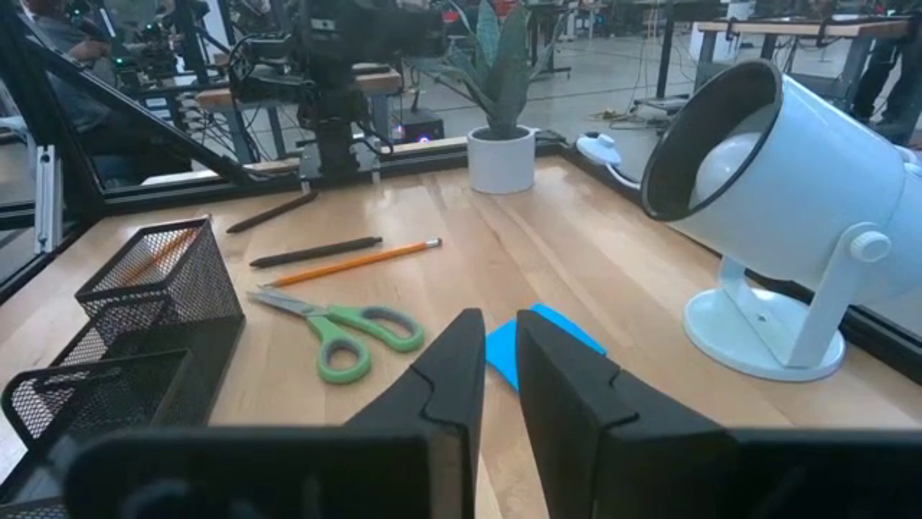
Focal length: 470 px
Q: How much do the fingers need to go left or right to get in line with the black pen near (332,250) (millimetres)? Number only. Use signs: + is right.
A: -157
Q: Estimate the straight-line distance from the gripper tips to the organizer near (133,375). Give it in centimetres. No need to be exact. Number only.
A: 26
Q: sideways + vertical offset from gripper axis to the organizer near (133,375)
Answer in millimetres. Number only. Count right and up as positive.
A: [-203, -104]
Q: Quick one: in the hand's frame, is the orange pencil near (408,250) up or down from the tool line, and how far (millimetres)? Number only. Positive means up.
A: -116
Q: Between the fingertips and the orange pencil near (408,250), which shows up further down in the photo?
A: the fingertips
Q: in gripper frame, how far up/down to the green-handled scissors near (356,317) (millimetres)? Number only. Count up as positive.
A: -132
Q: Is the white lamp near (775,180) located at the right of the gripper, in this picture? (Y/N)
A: Y
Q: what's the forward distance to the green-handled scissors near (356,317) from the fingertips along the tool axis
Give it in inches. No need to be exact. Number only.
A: 10
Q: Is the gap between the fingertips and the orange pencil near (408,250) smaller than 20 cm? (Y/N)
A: N
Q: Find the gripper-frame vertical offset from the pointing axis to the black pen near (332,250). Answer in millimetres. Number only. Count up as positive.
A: -120
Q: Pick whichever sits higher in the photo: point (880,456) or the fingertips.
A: the fingertips
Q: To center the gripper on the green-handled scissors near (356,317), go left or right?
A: left
